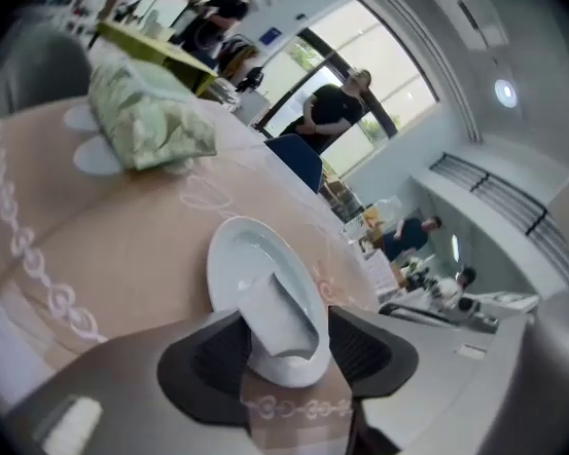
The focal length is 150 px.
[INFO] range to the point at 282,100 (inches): 116.0
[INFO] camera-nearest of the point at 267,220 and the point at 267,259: point at 267,259
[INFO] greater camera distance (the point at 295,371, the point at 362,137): point at 362,137
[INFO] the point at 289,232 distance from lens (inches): 9.6
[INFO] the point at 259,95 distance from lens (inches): 105.2
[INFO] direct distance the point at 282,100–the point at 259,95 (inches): 21.5
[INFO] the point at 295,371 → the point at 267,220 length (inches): 7.0
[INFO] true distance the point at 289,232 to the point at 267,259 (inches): 3.3
